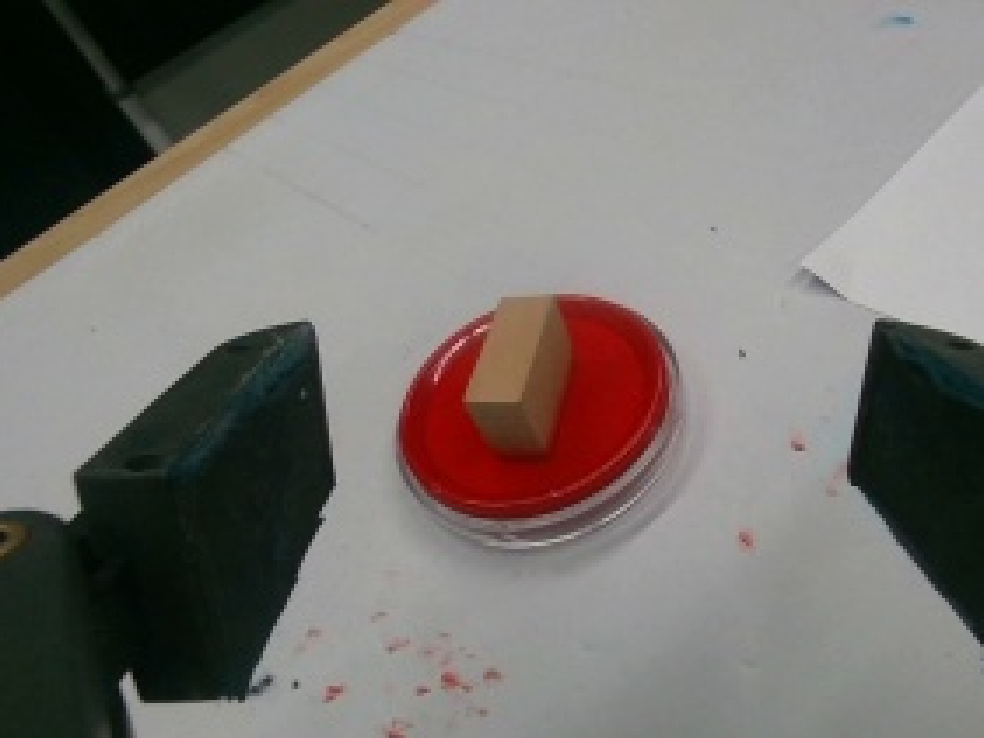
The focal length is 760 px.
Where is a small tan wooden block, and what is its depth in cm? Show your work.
Location: (520, 372)
Edge pixels: (500, 448), (541, 296)
Size in pixels = sqrt((541 - 500)^2 + (448 - 296)^2) = 157 px
Physical size ≈ 4.0 cm
Depth = focal length * physical size / size in pixels = 760 * 4.0 / 157 = 19.4 cm
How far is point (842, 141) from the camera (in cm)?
25.9
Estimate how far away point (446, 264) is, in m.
0.280
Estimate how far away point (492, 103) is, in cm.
34.9
